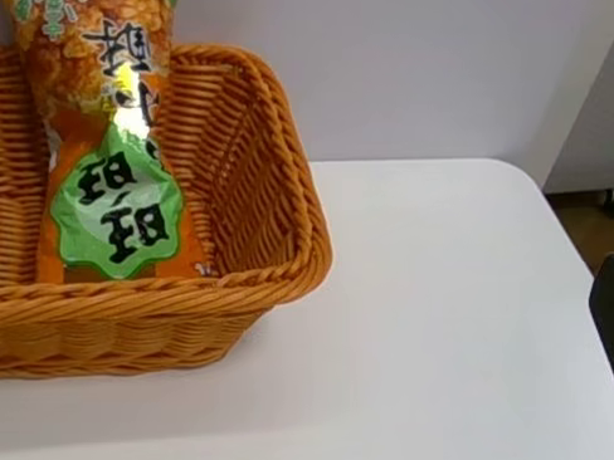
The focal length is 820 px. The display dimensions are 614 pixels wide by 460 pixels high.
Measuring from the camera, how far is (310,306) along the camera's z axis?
0.455 metres

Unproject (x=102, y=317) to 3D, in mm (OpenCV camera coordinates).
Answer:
(-82, 35, 318)

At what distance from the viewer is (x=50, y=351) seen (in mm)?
365

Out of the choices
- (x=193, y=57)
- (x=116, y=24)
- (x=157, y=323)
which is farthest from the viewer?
(x=193, y=57)

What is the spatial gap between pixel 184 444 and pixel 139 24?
7.80 inches

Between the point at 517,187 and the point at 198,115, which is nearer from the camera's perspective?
the point at 198,115

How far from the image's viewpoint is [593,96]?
1598mm

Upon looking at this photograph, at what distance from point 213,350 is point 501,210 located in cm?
23.7

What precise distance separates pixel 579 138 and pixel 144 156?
142.9cm

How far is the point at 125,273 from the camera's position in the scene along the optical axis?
1.240 feet

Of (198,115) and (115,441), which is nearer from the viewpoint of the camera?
(115,441)

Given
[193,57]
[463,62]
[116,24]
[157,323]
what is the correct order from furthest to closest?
[463,62], [193,57], [116,24], [157,323]

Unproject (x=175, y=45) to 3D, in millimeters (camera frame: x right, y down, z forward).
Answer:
(-75, -102, 466)

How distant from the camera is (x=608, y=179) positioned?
5.791 feet

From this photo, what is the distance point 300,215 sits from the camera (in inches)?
14.58

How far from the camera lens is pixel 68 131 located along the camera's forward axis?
39.6 centimetres

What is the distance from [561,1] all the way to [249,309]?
296 millimetres

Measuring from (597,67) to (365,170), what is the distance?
0.160m

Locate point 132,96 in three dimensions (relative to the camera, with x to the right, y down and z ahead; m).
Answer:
(-0.080, -0.061, 0.375)

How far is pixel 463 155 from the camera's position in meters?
0.575

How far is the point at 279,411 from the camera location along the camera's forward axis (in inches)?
15.66

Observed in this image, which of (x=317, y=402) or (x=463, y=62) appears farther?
(x=463, y=62)

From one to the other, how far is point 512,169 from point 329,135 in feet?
0.428
